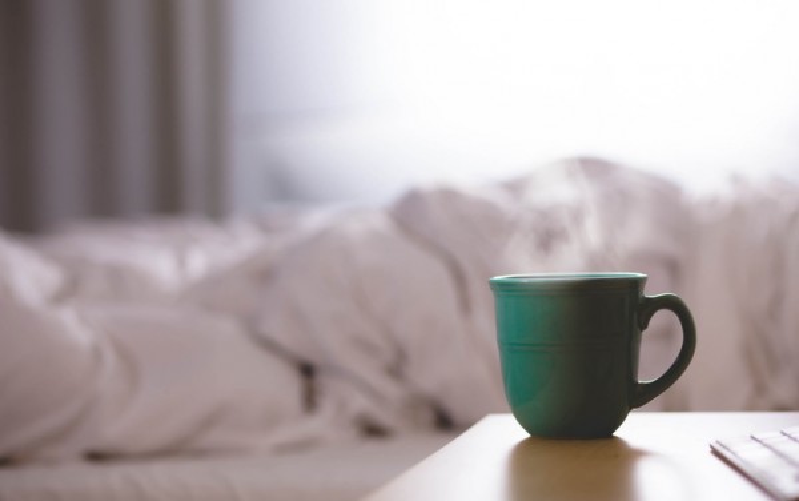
Query: What's the length of the vector from the teal ceramic mug at pixel (x=581, y=348) to the mug rim at pixel (x=563, y=279), in m? No need to be exact.
Result: 0.04
Query: What's the actual width across the teal ceramic mug, in m? No need to be exact.
Result: 0.12
Query: Tell me the width of the mug handle in the real world. In m, please. No need to be exact.
Result: 0.04
Query: The mug rim, the mug handle: bigger?
Result: mug rim
Query: Report the depth value at the teal ceramic mug. In m, please. No need to be exact.
Result: 0.88
